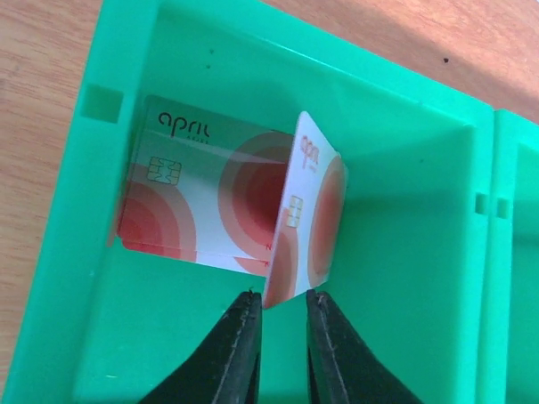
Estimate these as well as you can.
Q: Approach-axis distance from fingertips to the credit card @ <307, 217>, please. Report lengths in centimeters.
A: 2.9 cm
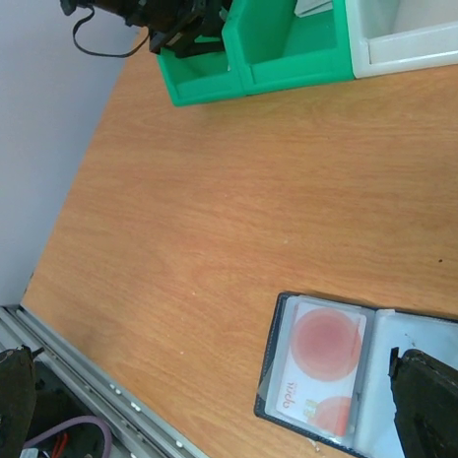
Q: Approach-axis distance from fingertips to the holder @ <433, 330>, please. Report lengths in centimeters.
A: 12.8 cm
